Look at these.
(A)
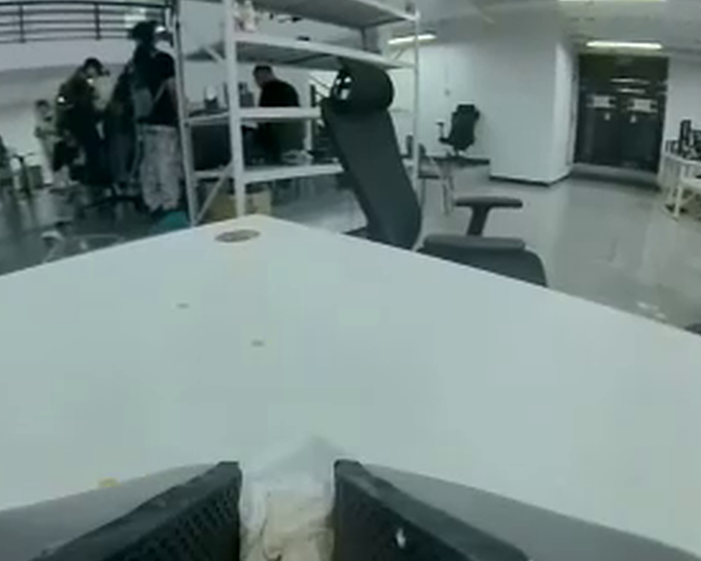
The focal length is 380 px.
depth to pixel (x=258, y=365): 8.4 inches
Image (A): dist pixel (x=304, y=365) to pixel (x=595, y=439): 5.9 inches
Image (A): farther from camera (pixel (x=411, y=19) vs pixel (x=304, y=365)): pixel (x=411, y=19)
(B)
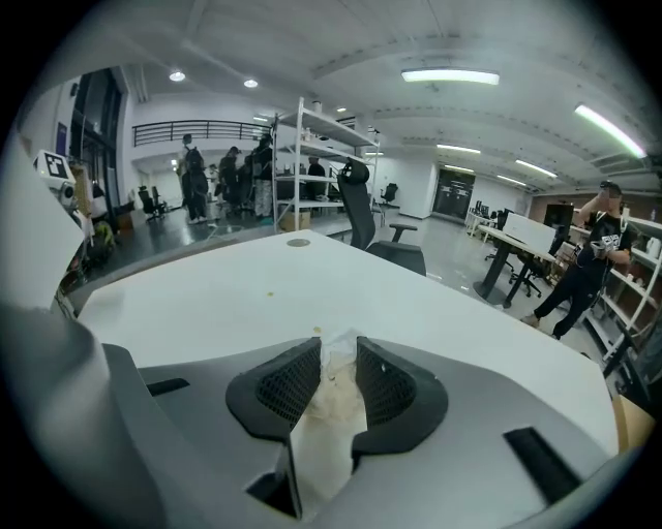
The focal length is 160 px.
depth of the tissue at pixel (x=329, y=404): 3.7 inches
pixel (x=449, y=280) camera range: 72.5 inches
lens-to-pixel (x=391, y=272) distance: 11.0 inches
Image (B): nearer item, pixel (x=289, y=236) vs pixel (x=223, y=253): pixel (x=223, y=253)
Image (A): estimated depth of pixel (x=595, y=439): 6.3 inches
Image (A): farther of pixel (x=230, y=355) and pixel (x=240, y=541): pixel (x=230, y=355)
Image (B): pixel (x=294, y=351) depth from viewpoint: 3.3 inches
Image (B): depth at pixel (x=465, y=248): 122.4 inches
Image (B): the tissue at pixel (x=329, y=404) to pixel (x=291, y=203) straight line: 85.4 inches
